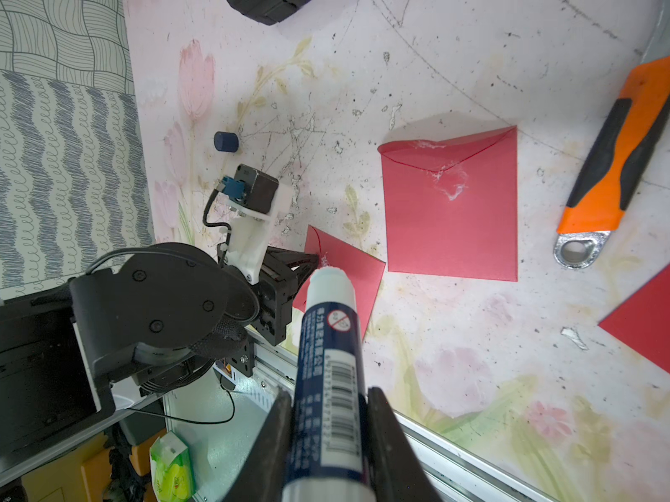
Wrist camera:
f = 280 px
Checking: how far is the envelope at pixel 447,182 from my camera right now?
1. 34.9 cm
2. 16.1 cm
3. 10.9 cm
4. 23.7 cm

4

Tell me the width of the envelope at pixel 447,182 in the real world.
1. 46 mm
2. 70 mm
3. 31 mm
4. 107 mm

4

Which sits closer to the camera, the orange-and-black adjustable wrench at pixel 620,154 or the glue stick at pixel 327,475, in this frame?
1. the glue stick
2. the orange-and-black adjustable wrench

1

